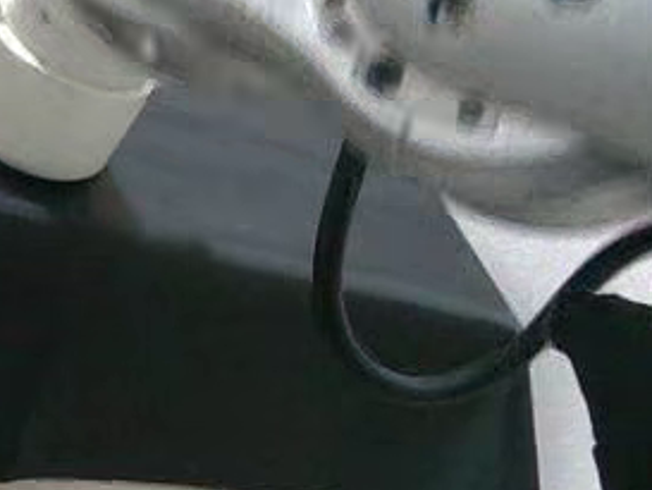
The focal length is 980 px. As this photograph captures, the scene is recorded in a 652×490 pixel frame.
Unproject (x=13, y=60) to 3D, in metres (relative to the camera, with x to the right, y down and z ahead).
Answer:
(-0.085, -0.050, 0.258)

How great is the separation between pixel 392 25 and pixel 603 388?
4.5cm

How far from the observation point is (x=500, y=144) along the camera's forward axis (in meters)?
0.111

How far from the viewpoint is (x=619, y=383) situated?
0.315 ft

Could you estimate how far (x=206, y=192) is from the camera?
32.3cm

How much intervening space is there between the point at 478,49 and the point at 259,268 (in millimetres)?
211

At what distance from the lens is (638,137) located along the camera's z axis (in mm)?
106

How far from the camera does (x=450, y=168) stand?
10.8 centimetres

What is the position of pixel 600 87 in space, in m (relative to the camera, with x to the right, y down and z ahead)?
(0.028, -0.016, 0.106)

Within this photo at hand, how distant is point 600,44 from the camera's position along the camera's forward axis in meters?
0.105

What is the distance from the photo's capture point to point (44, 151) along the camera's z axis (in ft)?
0.893

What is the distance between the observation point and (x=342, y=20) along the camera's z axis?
0.115 meters

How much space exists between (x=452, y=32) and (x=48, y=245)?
187 mm

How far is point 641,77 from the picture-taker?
4.10 inches

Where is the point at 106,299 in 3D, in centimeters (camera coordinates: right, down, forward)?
(-6.7, 1.7, 29.1)
